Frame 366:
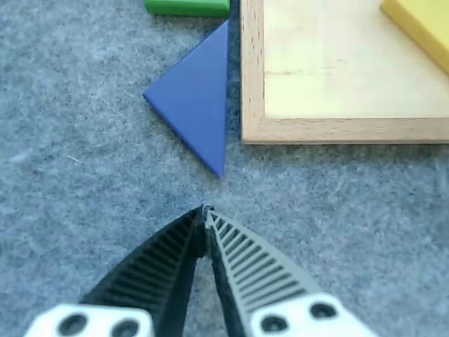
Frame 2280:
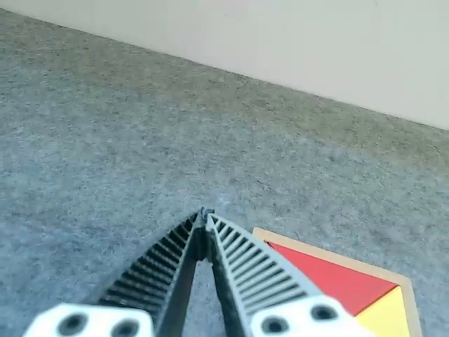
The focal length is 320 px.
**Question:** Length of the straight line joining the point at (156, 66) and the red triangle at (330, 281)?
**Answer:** ~31.8 centimeters

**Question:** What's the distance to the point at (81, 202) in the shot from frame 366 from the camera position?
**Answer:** About 13.3 centimeters from the camera.

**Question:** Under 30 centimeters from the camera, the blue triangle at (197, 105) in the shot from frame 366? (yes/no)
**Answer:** Yes.

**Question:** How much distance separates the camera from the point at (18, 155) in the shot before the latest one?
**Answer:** Roughly 13.4 centimeters.

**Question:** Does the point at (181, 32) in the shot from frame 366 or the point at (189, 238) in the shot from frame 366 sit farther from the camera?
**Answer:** The point at (181, 32) in the shot from frame 366 is deeper.

